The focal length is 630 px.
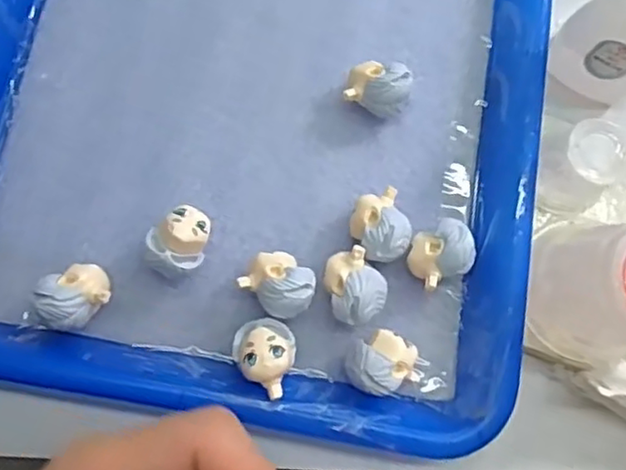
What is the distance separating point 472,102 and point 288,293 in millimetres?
123

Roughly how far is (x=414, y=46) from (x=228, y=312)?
147 millimetres

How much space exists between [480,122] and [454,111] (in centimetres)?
1.3

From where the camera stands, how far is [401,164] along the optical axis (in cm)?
28.1

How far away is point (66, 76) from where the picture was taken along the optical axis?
27.2 centimetres

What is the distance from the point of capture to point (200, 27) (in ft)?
0.926

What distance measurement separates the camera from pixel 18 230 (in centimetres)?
26.4

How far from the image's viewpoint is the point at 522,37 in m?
0.269

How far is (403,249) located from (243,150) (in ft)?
0.270

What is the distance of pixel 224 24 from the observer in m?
0.283

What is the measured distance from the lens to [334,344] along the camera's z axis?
0.884 feet

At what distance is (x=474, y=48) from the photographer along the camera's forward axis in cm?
28.7

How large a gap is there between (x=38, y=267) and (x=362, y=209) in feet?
0.445

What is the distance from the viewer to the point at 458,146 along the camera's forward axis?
0.923 ft

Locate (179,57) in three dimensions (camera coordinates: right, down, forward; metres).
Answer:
(-0.062, -0.082, 0.280)

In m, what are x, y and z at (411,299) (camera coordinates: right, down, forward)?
(0.041, 0.025, 0.271)

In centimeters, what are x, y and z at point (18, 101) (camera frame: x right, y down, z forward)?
(-13.2, -6.0, 27.2)
